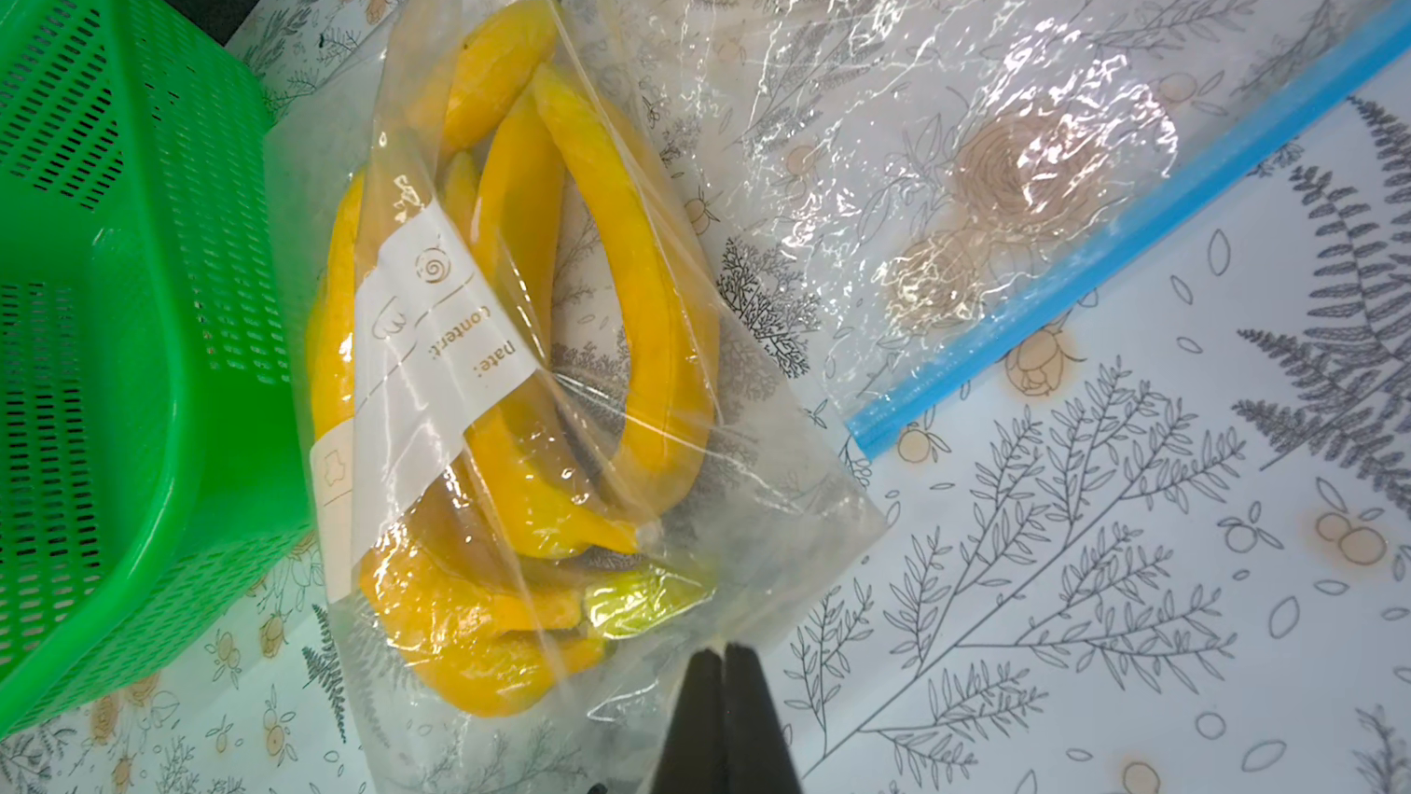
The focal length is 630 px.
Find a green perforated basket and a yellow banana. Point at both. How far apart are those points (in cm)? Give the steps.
Green perforated basket: pixel (80, 482), depth ≈ 38.3 cm
Yellow banana: pixel (664, 288), depth ≈ 21.5 cm
Offset in the image plane ≈ 38.4 cm
Depth offset = 38.3 - 21.5 = 16.8 cm
Total distance = √(offset in the image plane² + depth offset²) = √(38.4² + 16.8²) = 41.9 cm
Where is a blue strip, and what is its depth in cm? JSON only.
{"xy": [1279, 129], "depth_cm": 17.9}
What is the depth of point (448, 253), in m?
0.206
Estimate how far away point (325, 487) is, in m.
0.221
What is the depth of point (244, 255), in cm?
29.4
